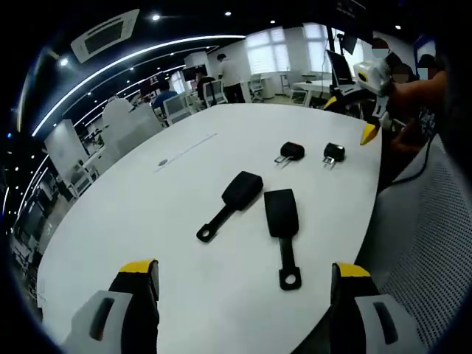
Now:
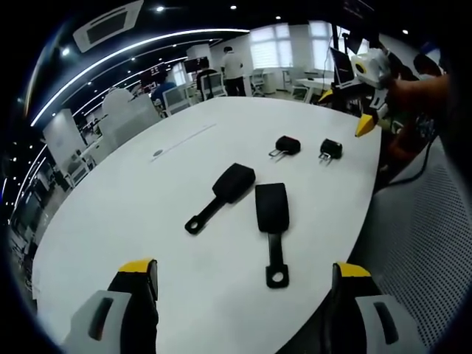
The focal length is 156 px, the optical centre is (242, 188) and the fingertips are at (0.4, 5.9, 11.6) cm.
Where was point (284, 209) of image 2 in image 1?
[293, 214]
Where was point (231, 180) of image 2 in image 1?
[240, 188]
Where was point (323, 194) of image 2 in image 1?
[329, 197]
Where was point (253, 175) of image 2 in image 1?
[261, 182]
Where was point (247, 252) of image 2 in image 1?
[259, 257]
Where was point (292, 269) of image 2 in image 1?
[304, 271]
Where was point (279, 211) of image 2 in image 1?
[288, 216]
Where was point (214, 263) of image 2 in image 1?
[226, 269]
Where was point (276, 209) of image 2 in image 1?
[285, 214]
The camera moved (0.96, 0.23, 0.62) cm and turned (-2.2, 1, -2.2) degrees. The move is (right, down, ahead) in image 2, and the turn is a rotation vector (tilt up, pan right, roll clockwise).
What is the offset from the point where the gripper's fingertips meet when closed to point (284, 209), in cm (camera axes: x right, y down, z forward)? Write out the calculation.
In image 1: (293, 214)
Lens distortion: small
With the camera's turn undone = (293, 214) rotated by (2.2, -1, 2.2) degrees = (289, 210)
Parallax in x = 289 - 284 = 5 px, too small to triangulate
Estimated depth: about 20.8 cm
Right of the camera = (x - centre x) * depth / focal length = (284 - 242) * 20.8 / 156 = 5.6 cm
Down from the camera = (y - centre y) * depth / focal length = (209 - 188) * 20.8 / 156 = 2.8 cm
Offset = (right, down, depth) - fingertips = (5.6, 2.8, 20.8) - (0.4, 5.9, 11.6) = (5.2, -3.1, 9.2) cm
If I closed now, would that point be between the fingertips? no
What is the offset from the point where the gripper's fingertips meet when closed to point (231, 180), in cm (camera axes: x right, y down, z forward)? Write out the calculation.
In image 1: (240, 188)
Lens distortion: small
With the camera's turn undone = (240, 188) rotated by (2.2, -1, 2.2) degrees = (237, 182)
Parallax in x = 237 - 231 = 6 px, too small to triangulate
Estimated depth: about 26.3 cm
Right of the camera = (x - centre x) * depth / focal length = (231 - 242) * 26.3 / 156 = -1.9 cm
Down from the camera = (y - centre y) * depth / focal length = (180 - 188) * 26.3 / 156 = -1.3 cm
Offset = (right, down, depth) - fingertips = (-1.9, -1.3, 26.3) - (0.4, 5.9, 11.6) = (-2.3, -7.2, 14.7) cm
If I closed now, would that point be between the fingertips? no
